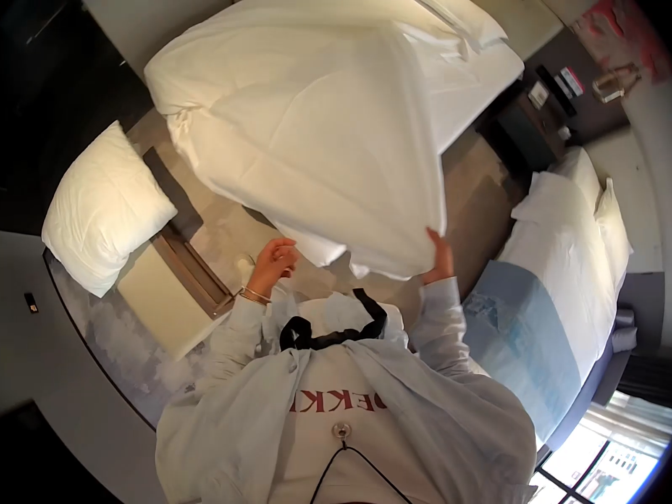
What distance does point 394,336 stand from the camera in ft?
1.610

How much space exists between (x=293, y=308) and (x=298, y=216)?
0.217 metres

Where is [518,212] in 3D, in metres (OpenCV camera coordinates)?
(1.031, -0.217, 1.173)

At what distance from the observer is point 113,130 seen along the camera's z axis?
2.464ft

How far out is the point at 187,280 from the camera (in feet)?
3.224

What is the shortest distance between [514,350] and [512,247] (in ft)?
1.654

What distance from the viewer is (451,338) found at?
401 millimetres

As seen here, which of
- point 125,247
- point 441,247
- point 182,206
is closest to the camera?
point 441,247

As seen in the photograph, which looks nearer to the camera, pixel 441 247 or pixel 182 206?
pixel 441 247

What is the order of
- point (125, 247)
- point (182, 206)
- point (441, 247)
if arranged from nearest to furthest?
point (441, 247) → point (125, 247) → point (182, 206)

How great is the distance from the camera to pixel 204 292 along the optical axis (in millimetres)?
998

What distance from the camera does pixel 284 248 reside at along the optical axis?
50.0cm

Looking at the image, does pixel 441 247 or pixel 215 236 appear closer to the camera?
pixel 441 247

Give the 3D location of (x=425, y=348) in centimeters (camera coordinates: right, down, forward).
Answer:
(16.3, 17.5, 42.4)

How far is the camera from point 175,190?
1.283m

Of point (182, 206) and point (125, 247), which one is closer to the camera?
point (125, 247)

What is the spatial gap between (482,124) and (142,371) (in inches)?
115.90

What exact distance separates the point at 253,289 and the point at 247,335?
0.080 metres

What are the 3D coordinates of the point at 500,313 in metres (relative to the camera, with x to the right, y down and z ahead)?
(0.700, 0.260, 0.907)

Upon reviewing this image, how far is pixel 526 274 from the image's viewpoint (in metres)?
0.939

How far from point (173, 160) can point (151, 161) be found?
0.573 feet

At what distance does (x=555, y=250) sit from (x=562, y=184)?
0.506 m

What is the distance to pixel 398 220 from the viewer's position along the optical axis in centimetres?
48.0
